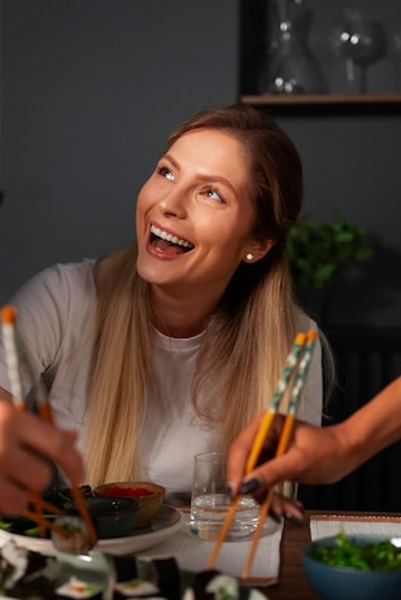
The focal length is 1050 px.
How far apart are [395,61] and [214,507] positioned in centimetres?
254

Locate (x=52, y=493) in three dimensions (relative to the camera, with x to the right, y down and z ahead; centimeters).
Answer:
(-22, 28, 154)

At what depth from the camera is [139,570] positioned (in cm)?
113

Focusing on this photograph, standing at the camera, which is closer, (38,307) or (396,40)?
(38,307)

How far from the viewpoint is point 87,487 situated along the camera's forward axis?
63.2 inches

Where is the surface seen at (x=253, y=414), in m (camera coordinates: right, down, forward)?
(0.10, 0.22, 2.01)

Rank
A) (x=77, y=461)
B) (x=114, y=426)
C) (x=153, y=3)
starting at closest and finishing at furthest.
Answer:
(x=77, y=461) → (x=114, y=426) → (x=153, y=3)

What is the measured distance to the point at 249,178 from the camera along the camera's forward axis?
7.03ft

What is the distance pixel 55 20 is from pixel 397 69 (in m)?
1.20

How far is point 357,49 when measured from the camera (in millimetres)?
3590

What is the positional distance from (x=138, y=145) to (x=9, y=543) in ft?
8.11

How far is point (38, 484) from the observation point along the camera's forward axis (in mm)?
1043

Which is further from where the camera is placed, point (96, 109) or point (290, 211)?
point (96, 109)

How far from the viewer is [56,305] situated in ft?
6.80

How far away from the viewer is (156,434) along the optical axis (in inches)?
79.7

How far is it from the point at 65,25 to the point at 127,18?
0.21 meters

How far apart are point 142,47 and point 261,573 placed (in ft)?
8.26

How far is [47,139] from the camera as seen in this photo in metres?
3.58

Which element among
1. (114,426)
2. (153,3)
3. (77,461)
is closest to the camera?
(77,461)

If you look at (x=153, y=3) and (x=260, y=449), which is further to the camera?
(x=153, y=3)

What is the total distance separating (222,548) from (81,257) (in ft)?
7.24

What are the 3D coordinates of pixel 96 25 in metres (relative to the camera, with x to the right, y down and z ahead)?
(-0.35, -0.93, 3.53)

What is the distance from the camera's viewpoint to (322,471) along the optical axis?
1373 mm
